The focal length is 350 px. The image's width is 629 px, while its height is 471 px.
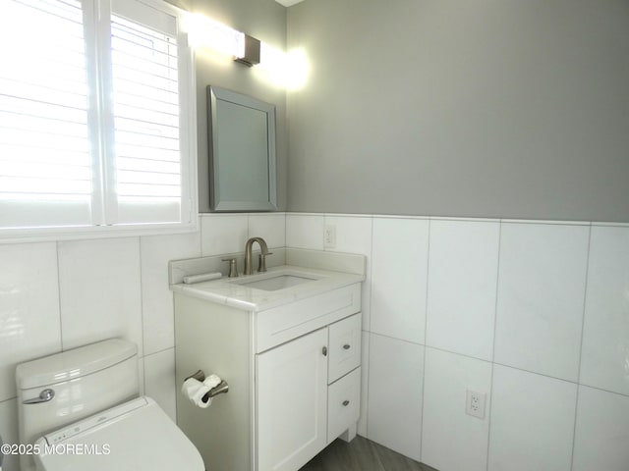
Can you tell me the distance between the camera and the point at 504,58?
1404mm

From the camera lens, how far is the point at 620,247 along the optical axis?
122 centimetres

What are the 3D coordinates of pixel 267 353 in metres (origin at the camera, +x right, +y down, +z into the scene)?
(-0.17, 0.43, 1.30)

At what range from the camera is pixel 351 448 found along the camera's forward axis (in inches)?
70.7

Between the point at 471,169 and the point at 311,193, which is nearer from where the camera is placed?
the point at 471,169

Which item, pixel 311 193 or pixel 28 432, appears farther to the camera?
pixel 311 193

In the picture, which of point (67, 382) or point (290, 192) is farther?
point (290, 192)

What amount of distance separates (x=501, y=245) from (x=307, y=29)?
1554mm

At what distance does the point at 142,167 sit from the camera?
1.43m

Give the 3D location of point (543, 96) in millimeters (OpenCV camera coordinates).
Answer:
(861, -524, 1335)

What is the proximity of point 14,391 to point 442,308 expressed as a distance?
1644mm

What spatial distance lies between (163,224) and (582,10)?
1776 mm

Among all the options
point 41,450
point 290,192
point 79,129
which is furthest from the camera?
point 290,192

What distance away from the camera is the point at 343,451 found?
1775 millimetres

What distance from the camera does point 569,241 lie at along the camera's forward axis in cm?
131

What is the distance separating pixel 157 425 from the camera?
3.86 feet

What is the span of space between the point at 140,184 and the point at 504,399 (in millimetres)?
1732

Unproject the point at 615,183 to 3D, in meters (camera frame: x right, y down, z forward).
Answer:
(1.04, -0.18, 1.22)

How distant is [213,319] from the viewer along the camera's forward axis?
141cm

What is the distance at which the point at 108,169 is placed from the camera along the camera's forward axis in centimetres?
132

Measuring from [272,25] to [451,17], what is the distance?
38.8 inches

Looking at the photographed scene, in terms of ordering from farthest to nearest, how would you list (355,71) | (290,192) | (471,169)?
(290,192) → (355,71) → (471,169)

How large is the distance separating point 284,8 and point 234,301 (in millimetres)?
1746
